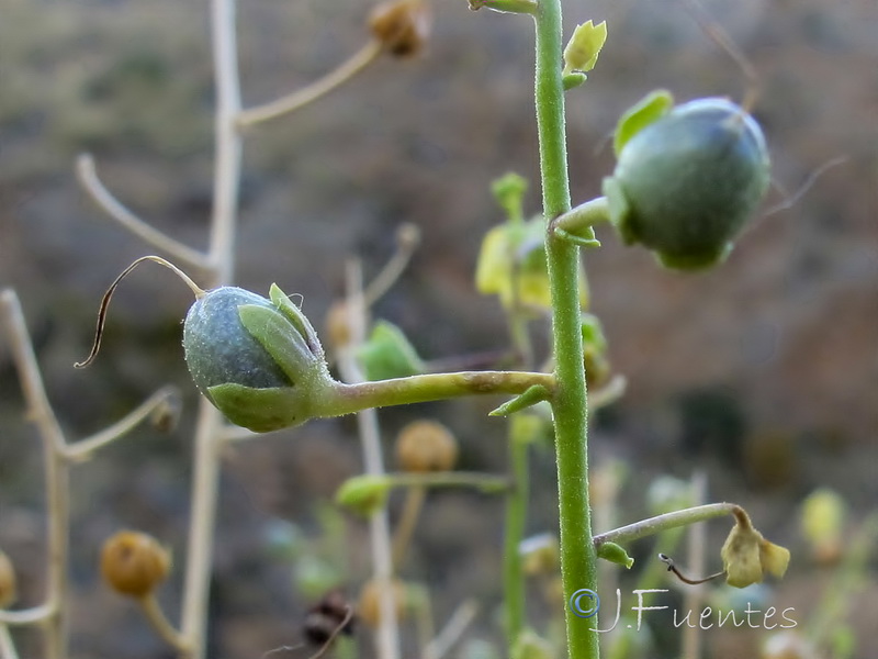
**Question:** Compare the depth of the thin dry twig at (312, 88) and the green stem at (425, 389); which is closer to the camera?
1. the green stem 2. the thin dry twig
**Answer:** 1

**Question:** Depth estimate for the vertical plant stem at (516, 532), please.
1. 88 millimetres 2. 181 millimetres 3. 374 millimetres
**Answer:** 1

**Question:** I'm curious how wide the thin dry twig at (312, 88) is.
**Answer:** 1 millimetre.

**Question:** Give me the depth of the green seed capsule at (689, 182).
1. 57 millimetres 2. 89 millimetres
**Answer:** 1

